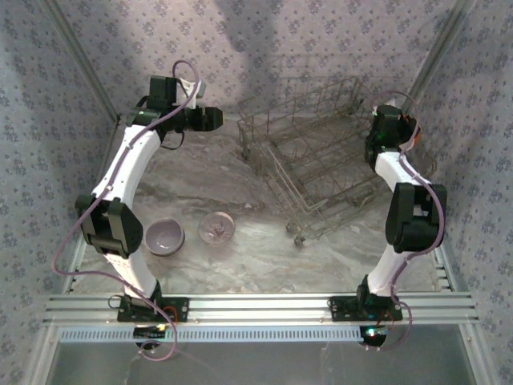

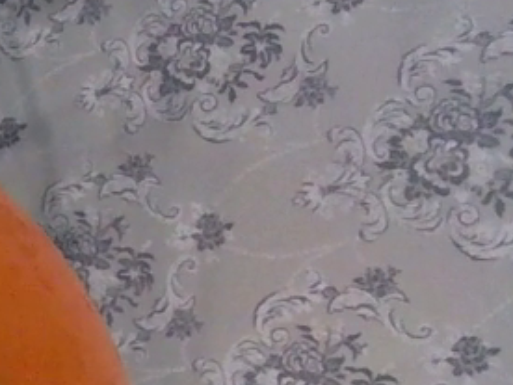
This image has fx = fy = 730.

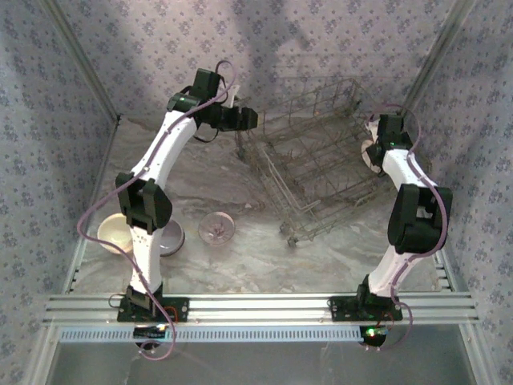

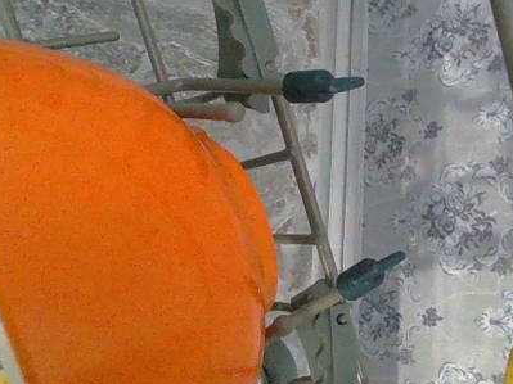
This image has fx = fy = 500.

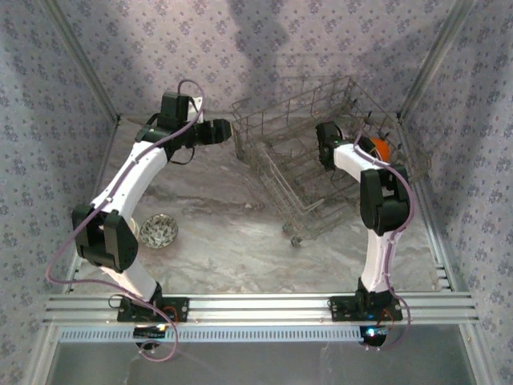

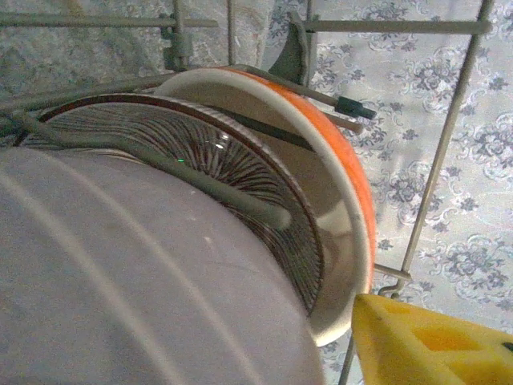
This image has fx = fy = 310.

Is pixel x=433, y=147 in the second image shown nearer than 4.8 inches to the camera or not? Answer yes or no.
No.

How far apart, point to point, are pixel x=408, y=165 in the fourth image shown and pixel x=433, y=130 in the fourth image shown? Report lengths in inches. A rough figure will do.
1

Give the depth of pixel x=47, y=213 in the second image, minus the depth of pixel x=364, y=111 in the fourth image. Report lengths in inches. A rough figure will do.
-4

